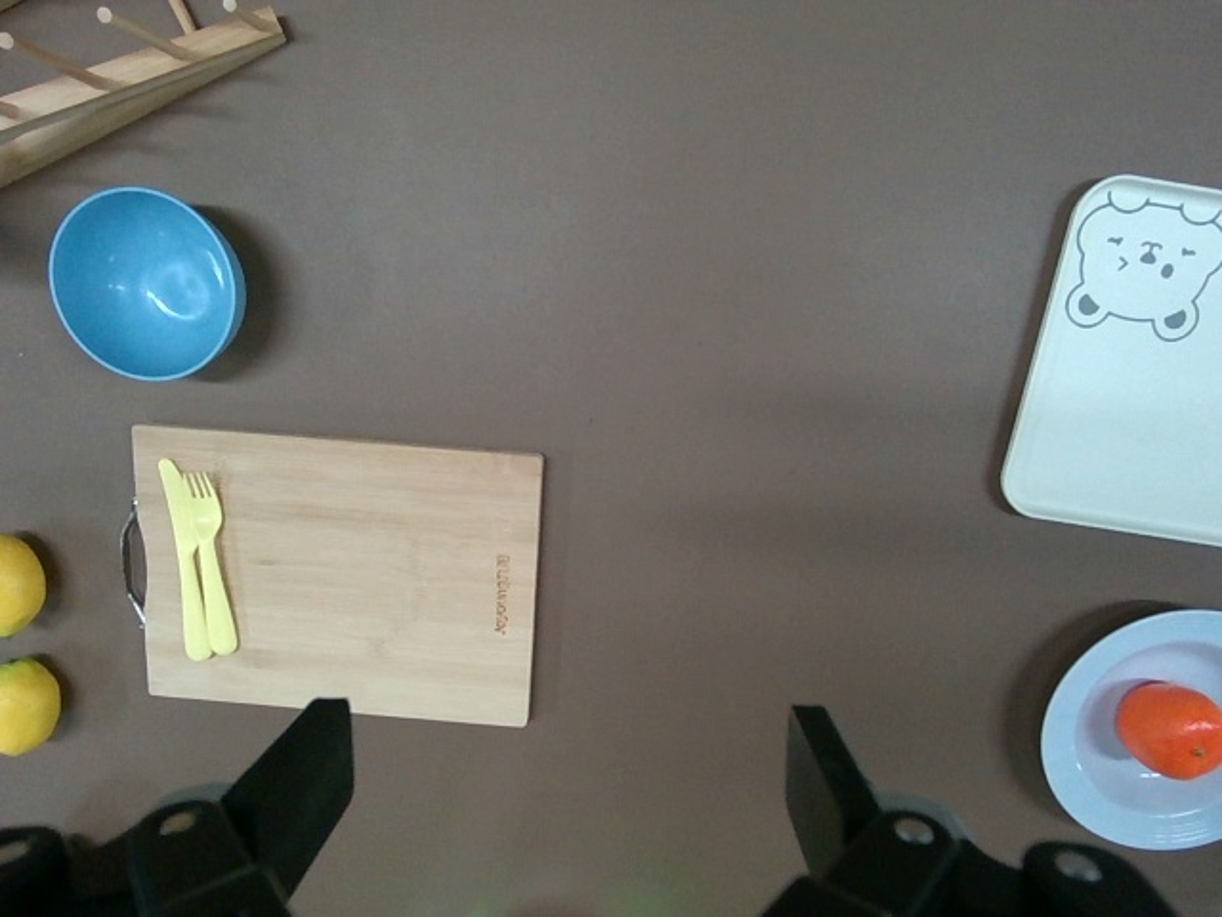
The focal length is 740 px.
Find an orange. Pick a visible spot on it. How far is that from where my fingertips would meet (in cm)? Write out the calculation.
Where the fingertips would meet: at (570, 746), depth ≈ 16.4 cm
Orange: at (1169, 725), depth ≈ 58.3 cm
Ahead = object depth - fingertip depth = 58.3 - 16.4 = 41.9 cm
Right of the fingertips ≈ 45.0 cm
Down from the fingertips ≈ 14.3 cm
Total distance = √(ahead² + right² + down²) = √(41.9² + 45.0² + 14.3²) = 63.1 cm
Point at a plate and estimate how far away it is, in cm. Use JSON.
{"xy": [1135, 807], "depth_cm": 64.7}
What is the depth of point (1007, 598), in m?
0.623
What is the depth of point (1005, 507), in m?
0.606
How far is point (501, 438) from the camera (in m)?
0.598
